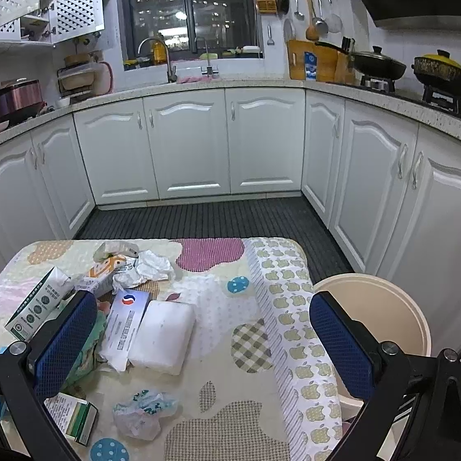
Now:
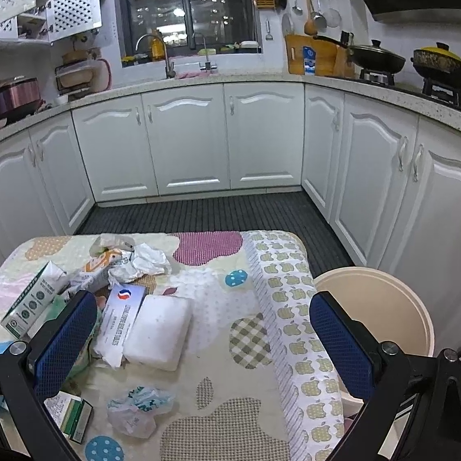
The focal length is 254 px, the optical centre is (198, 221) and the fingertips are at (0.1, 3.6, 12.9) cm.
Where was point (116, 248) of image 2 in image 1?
[120, 254]
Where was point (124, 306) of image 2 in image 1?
[128, 311]
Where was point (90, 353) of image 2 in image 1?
[95, 358]
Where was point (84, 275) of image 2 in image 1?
[89, 280]
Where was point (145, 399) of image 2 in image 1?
[150, 402]
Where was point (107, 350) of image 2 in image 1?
[112, 354]
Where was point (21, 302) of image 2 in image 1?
[26, 306]
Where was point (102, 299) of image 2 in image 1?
[106, 304]
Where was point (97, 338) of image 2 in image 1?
[102, 343]
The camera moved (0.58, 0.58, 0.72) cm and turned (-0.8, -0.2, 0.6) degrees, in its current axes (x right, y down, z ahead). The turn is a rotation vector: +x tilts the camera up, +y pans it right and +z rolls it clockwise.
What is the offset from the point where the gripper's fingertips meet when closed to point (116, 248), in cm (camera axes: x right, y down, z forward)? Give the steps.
Same point in image 1: (120, 254)
Lens distortion: small
With the camera's turn undone = (120, 254) rotated by (0.8, 0.2, -0.6) degrees = (121, 251)
Shift in x = 121 - 116 = 5 px, too small to triangulate
Depth ≈ 33.8 cm
Right of the camera ≈ -11.4 cm
Down from the camera ≈ 3.7 cm
From the fingertips = (right, down, depth) - fingertips = (-11.4, 3.7, 33.8) - (0.1, 3.6, 12.9) = (-11.5, 0.1, 20.9) cm
Between the fingers? no
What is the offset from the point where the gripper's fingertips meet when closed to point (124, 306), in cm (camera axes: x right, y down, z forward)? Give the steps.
Same point in image 1: (128, 311)
Lens distortion: small
With the camera's turn undone = (128, 311) rotated by (0.8, 0.2, -0.6) degrees = (130, 308)
Shift in x = 130 - 124 = 6 px, too small to triangulate
Depth ≈ 29.9 cm
Right of the camera ≈ -9.4 cm
Down from the camera ≈ 10.7 cm
From the fingertips = (right, down, depth) - fingertips = (-9.4, 10.7, 29.9) - (0.1, 3.6, 12.9) = (-9.5, 7.1, 17.0) cm
Between the fingers? no
